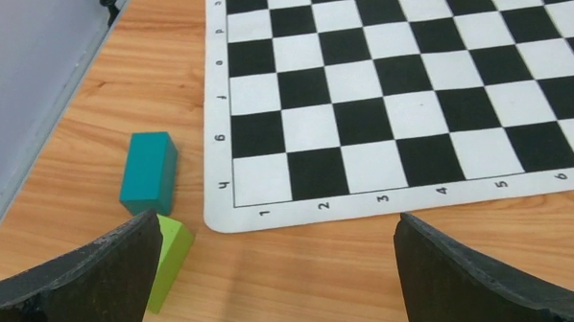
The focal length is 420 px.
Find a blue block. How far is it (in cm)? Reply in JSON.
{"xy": [148, 178], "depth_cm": 25.4}
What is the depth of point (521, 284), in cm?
8.7
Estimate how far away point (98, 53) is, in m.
0.355
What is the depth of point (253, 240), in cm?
25.5
